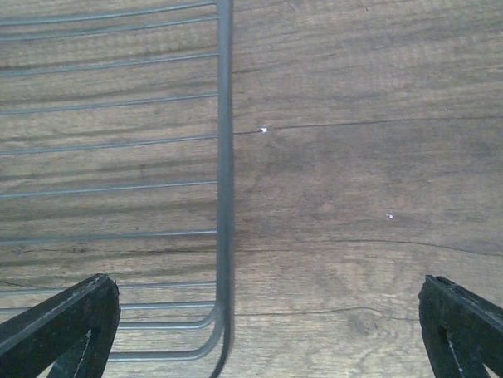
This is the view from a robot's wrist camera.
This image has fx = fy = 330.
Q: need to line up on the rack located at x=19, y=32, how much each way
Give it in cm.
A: 20.5 centimeters left and 6.8 centimeters up
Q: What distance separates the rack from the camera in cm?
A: 26.3 centimeters
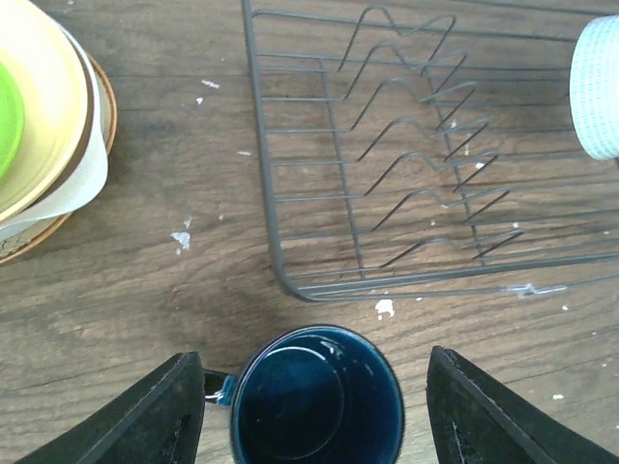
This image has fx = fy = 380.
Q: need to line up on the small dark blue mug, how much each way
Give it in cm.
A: 0.2 centimeters right and 14.1 centimeters down
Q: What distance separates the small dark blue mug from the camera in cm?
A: 26.1 centimeters
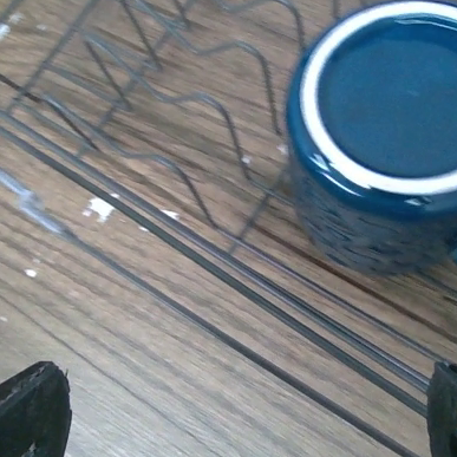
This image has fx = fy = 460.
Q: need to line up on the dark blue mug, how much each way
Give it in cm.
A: 5.3 centimeters right and 4.2 centimeters up
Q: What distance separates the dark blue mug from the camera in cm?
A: 14.7 centimeters
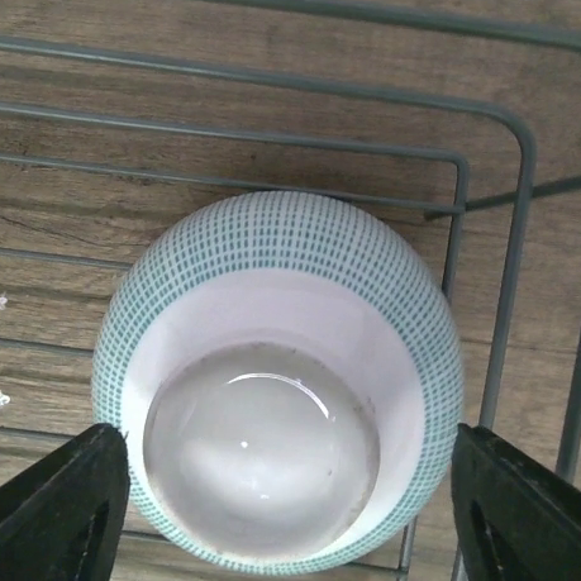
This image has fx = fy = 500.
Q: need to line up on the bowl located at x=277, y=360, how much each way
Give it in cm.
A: 0.3 centimeters left and 1.8 centimeters up
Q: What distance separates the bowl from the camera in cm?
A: 9.3 centimeters
